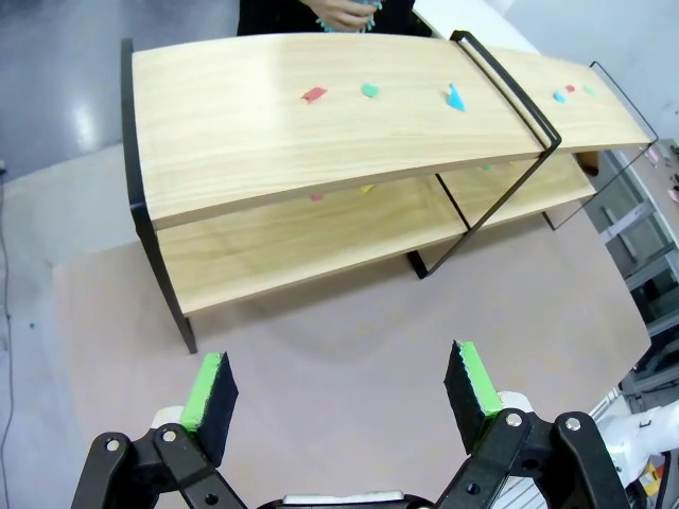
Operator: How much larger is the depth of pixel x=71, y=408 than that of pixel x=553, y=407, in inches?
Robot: 18.0
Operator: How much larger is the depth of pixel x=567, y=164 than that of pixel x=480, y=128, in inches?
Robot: 13.3
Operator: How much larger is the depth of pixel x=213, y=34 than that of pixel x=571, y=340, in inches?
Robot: 56.3
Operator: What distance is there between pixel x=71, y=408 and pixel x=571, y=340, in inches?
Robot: 60.7
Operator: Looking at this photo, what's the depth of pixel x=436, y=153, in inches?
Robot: 12.6
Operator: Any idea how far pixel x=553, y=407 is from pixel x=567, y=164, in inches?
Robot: 19.4
